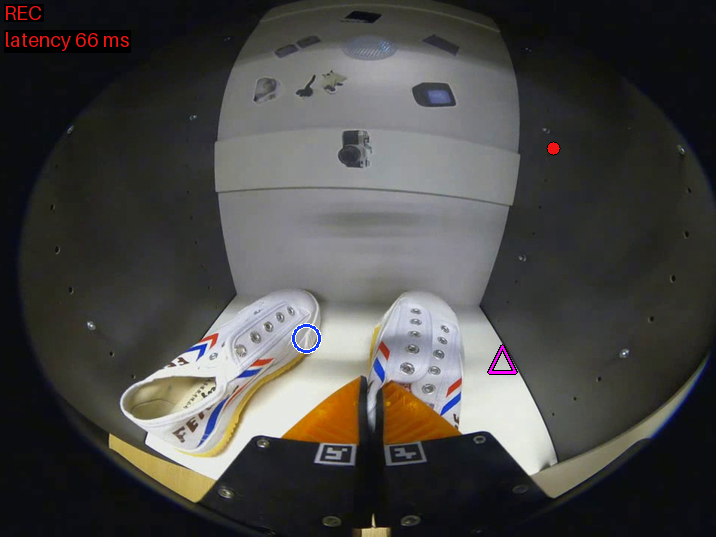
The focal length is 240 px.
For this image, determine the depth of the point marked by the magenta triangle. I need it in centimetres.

20.4cm

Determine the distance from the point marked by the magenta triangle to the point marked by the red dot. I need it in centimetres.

24.4cm

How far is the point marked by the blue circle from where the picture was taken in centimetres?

21.6cm

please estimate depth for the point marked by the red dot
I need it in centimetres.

13.7cm

